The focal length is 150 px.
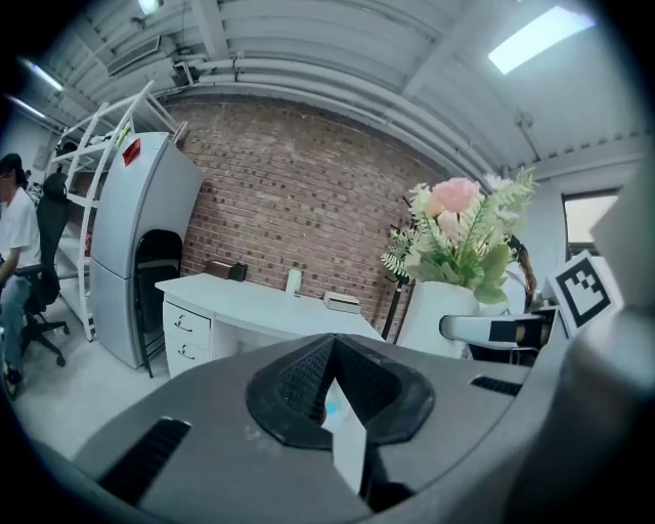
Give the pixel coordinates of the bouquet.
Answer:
(464,230)

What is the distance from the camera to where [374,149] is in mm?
1301

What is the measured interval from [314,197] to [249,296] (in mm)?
900

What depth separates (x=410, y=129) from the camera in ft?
3.797

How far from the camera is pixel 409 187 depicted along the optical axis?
1.395m

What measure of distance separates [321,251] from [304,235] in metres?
0.188

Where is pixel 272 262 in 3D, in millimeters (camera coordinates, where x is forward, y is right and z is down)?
(1179, -449, 14)

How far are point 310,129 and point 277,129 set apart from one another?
0.983 ft

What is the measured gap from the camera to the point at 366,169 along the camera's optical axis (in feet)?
4.245

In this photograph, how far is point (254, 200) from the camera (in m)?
1.122

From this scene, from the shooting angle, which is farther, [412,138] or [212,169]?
[412,138]

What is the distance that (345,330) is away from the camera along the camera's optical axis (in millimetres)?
772

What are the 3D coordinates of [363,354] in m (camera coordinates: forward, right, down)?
(0.076, 0.019, 0.052)

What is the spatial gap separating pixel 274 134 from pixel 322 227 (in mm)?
972

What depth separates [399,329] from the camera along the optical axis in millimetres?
1442

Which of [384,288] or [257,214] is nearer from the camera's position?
[257,214]

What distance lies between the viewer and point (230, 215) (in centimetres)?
109.0
